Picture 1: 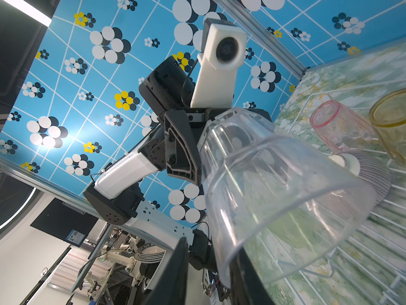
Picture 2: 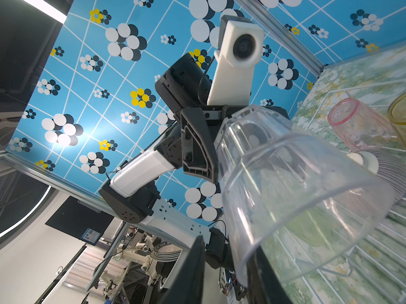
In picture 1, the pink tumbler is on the right.
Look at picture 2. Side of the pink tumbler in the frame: right.
